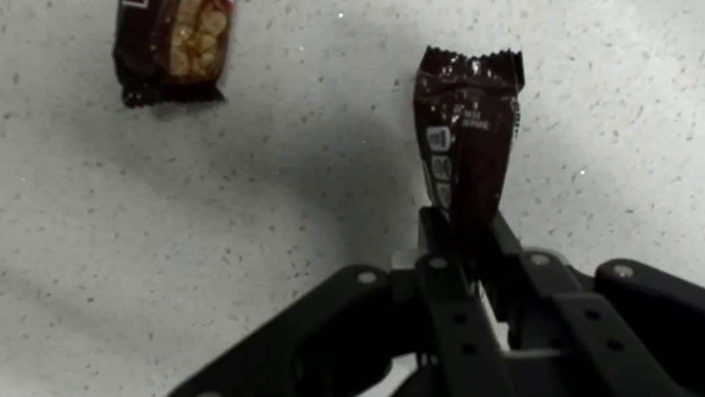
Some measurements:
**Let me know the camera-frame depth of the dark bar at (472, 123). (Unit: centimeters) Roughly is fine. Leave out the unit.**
13

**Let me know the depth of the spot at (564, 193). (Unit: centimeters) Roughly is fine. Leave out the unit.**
20

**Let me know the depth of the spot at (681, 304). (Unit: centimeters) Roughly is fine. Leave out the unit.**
11

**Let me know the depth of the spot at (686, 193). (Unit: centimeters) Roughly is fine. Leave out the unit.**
20

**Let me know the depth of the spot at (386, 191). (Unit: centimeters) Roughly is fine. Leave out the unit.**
20

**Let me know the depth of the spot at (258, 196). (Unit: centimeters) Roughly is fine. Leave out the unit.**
20

